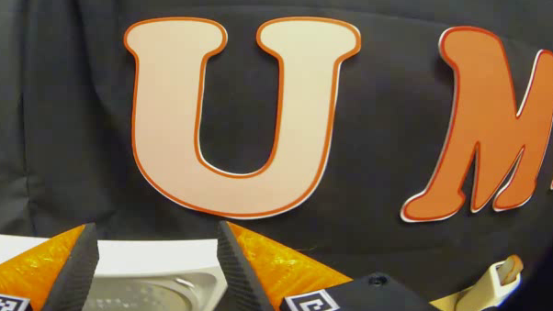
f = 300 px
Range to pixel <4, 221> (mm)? 374 mm or so.
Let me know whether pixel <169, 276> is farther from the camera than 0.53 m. No.
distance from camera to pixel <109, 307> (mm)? Somewhere near 225 mm.
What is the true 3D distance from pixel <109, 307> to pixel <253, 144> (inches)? 10.7 in or so.
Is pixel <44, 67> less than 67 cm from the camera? Yes.
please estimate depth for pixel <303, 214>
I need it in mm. I'd estimate 396 mm.
